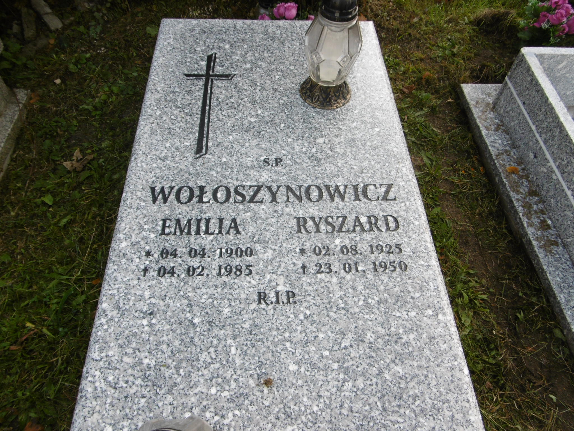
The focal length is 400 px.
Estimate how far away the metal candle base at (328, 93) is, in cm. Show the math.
Endpoints: (299, 91), (350, 97)
Physical span ~ 16.2 cm
Span in pixels = sqrt((350 - 299)**2 + (97 - 91)**2) = 51 px
Depth = focal length * physical span / span in pixels = 400 * 16.2 / 51 = 127.1 cm
